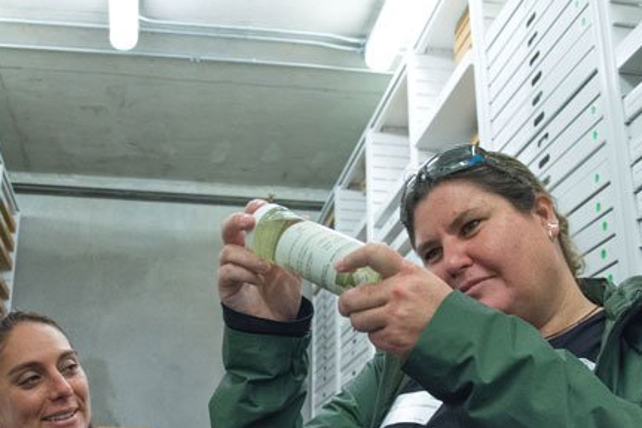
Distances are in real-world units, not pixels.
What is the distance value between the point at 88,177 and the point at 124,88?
56.4 inches

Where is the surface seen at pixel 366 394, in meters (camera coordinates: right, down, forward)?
(0.07, 0.27, 1.33)

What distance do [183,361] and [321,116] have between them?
2.03 m

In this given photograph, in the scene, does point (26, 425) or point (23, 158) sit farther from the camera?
point (23, 158)

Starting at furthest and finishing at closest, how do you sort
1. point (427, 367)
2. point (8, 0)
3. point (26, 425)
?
point (8, 0) > point (26, 425) > point (427, 367)

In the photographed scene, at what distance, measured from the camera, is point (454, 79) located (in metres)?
3.63

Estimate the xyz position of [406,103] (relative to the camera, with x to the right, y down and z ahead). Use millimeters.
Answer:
(451, -587, 4765)

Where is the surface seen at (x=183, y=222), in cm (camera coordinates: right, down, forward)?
(-105, 6, 674)

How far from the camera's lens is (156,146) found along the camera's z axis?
6224 mm

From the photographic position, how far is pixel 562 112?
8.38 feet

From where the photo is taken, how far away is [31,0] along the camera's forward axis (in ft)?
15.4

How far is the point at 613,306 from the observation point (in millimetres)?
1077

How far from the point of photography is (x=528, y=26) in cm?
284

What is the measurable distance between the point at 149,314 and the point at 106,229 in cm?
75

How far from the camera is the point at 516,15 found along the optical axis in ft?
9.68

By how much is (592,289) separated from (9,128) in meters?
5.38

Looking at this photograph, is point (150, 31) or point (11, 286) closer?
point (150, 31)

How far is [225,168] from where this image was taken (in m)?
6.55

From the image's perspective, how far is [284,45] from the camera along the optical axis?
16.6 feet

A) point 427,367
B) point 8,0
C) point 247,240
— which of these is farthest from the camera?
point 8,0

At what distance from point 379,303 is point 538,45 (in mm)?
2048

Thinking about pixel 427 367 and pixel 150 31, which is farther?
pixel 150 31

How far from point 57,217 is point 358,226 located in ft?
8.34
